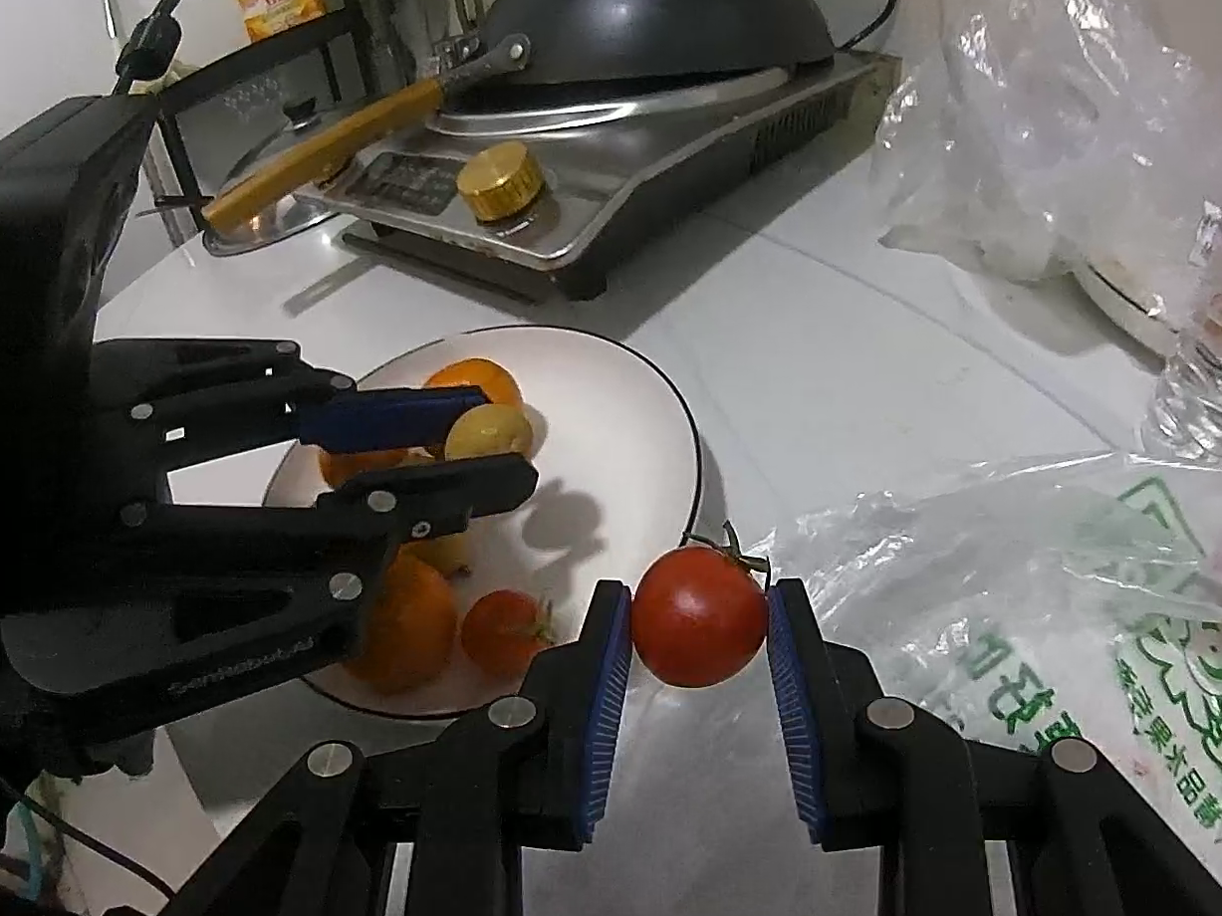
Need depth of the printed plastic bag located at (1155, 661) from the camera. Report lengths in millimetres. 163 mm
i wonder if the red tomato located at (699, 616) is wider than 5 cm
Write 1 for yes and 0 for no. 0
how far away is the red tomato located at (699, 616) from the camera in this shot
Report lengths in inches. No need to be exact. 4 in
